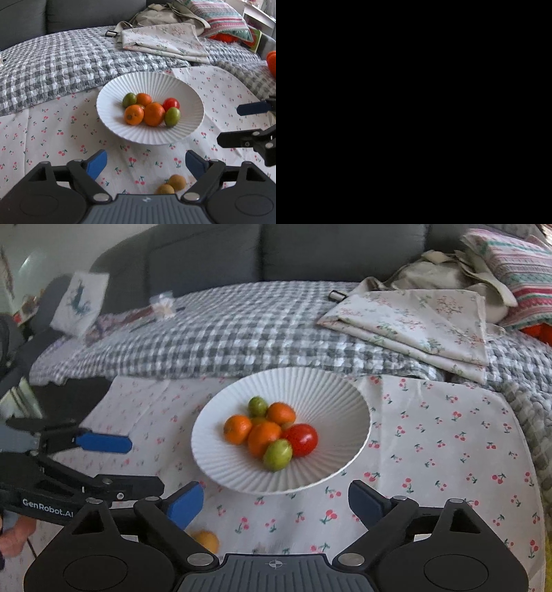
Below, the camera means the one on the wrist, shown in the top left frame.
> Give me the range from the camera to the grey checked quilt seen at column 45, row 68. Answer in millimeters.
about 342 mm
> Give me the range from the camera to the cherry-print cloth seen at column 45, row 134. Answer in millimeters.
about 271 mm
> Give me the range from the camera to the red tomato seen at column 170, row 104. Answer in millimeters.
about 288 mm
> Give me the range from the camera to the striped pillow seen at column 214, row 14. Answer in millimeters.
about 541 mm
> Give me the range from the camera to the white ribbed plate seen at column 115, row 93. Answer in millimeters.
about 327 mm
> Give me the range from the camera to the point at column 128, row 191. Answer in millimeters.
about 207 mm
